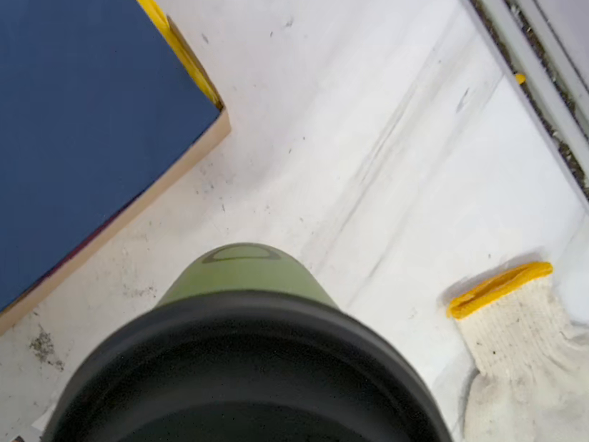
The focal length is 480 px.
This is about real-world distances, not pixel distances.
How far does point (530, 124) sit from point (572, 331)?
0.415 feet

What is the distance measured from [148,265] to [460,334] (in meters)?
0.210

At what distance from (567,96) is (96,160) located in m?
0.333

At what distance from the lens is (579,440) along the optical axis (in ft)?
1.040

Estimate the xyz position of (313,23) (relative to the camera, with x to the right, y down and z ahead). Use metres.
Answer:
(0.010, -0.122, 0.326)

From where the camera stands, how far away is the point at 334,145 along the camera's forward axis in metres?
0.324

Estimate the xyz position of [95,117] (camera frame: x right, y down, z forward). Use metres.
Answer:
(-0.113, -0.054, 0.261)

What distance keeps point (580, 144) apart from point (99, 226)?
331mm

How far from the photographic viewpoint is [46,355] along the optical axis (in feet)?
0.994

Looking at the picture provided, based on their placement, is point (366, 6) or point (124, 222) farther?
point (366, 6)

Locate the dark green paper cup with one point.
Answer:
(241, 276)

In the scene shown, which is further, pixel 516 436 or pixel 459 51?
pixel 459 51

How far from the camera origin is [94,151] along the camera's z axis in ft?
0.852

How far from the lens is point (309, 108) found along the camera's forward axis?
324mm

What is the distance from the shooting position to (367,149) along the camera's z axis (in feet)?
1.071

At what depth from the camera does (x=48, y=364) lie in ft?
0.994

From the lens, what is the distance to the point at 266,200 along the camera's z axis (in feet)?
1.048

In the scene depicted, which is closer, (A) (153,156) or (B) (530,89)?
(A) (153,156)
